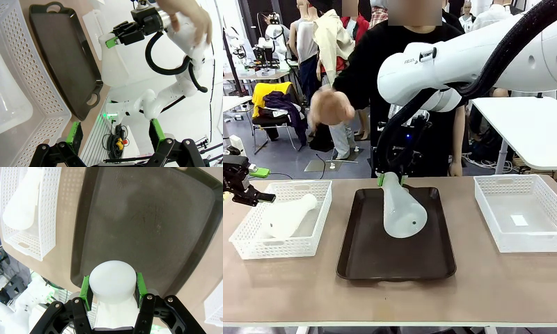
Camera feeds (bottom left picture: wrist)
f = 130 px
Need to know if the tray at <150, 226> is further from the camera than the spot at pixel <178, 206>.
yes
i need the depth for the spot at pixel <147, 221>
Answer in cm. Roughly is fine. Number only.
25
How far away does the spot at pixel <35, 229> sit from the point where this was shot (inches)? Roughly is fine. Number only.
14
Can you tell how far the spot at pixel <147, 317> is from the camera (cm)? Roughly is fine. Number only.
8
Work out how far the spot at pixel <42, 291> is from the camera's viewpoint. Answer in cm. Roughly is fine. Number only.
63
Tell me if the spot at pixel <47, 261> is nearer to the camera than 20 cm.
no
